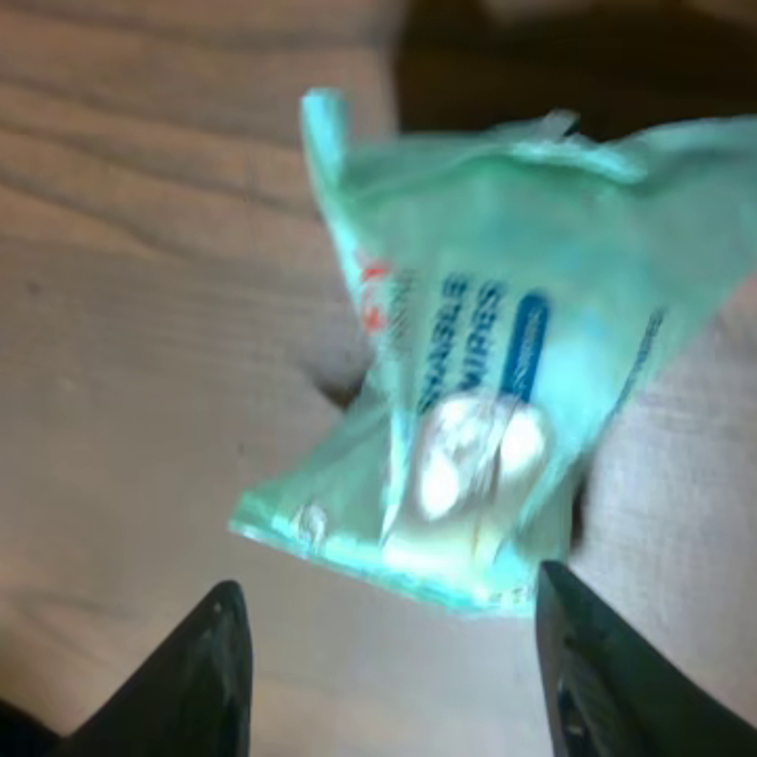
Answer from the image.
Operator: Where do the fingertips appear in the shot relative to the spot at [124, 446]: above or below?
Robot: below
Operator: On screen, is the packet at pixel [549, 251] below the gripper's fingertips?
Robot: no
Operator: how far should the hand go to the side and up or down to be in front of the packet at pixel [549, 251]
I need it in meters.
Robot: right by 0.028, up by 0.044
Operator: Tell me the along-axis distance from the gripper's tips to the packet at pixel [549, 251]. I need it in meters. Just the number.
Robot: 0.034
